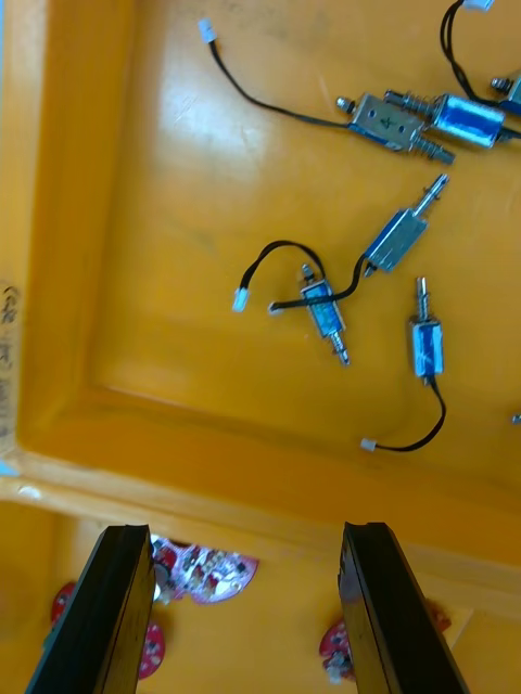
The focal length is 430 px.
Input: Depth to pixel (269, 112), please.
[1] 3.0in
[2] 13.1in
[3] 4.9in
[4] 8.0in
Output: 4
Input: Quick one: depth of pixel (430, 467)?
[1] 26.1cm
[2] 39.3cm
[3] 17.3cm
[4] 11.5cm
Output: 1
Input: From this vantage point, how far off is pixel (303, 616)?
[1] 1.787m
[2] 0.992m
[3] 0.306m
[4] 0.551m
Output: 3
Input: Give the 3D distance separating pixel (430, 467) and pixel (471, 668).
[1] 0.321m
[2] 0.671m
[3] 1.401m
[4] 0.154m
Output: 4
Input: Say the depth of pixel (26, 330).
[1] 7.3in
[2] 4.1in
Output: 1
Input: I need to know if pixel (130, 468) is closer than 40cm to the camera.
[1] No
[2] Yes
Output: 2
